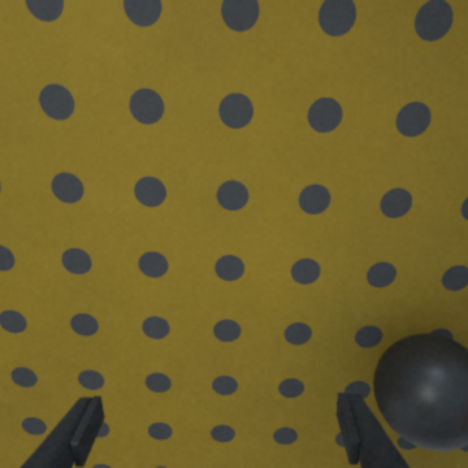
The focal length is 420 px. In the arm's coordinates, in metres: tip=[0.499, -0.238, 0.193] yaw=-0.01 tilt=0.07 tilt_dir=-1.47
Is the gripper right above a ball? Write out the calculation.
Ball: pixel (433, 391)
Spot straight below the gripper: (232, 214)
Error right in the image ≈ 0.107 m
Error up in the image ≈ -0.083 m
Image right, in the arm's axes = (cos(yaw), sin(yaw)) = (cos(-0.01), sin(-0.01)) = (1.000, -0.010)
Image up, in the arm's axes = (-sin(yaw), cos(yaw)) = (0.010, 1.000)
Move = error right × image right + error up × image up = 0.107 × (1.000, -0.010) + (-0.083) × (0.010, 1.000) = (0.106, -0.084) m
Target = tip + move = (0.499, -0.238) + (0.106, -0.084) = (0.605, -0.322) m
Length of the move = √(0.106² + (-0.084)²) = 0.135 m
Lined up (within 0.02 m)? 0.135 ≥ 0.02, so no
